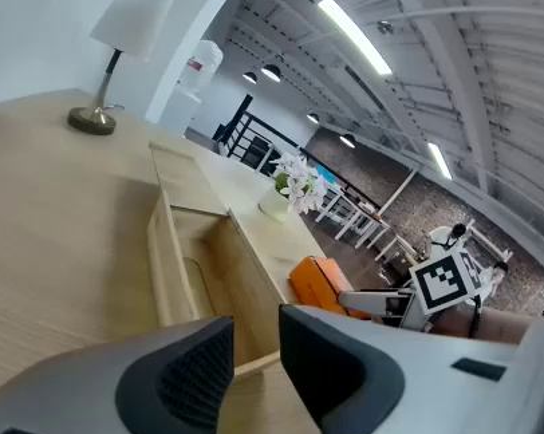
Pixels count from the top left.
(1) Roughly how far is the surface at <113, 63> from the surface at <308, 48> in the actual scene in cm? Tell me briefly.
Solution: Best guess: 451 centimetres.
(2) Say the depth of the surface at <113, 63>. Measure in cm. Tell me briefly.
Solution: The surface at <113, 63> sits about 32 centimetres away.
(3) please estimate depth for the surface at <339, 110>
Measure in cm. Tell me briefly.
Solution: Looks like 489 centimetres.
